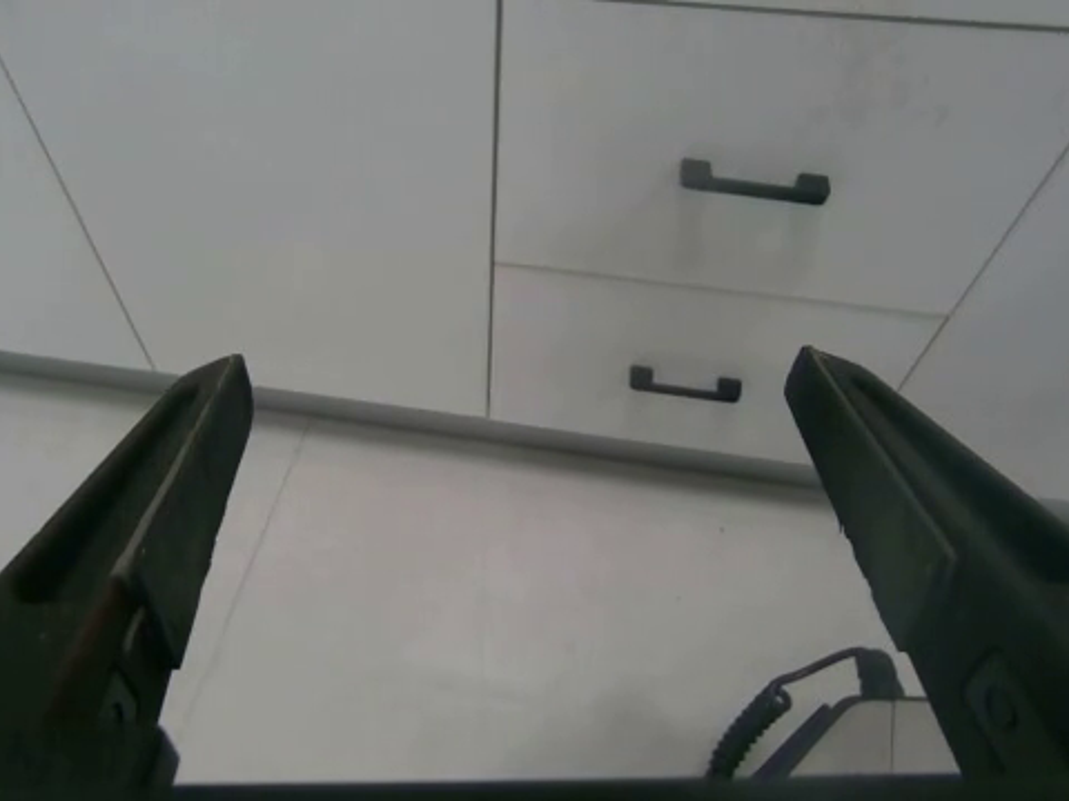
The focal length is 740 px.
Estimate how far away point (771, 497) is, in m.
0.861
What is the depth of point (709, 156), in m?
0.521
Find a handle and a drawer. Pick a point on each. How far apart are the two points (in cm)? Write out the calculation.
Handle: pixel (811, 188), depth ≈ 51.3 cm
Drawer: pixel (929, 112), depth ≈ 47.1 cm
Difference across the image ≈ 6.9 cm
Depth difference = 51.3 - 47.1 = 4.2 cm
Straight-line distance = √(difference across the image² + depth difference²) = √(6.9² + 4.2²) = 8.1 cm
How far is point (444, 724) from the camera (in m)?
0.707
